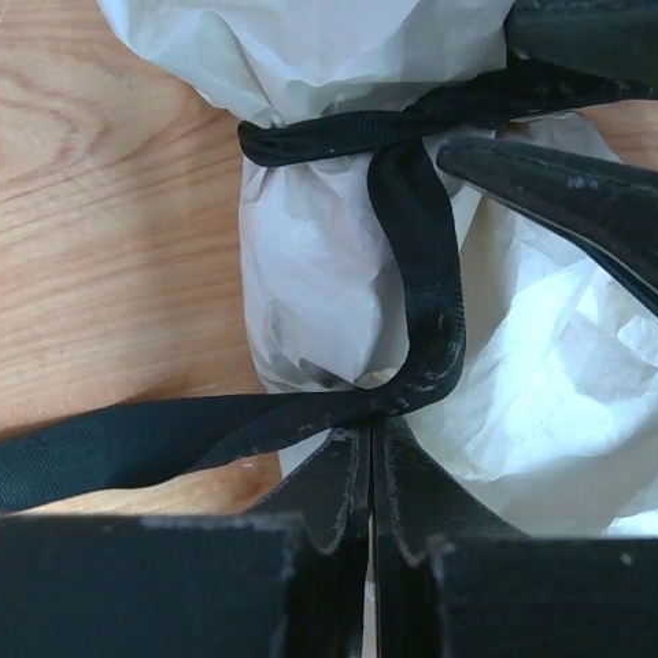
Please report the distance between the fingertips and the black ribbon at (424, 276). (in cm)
~6 cm.
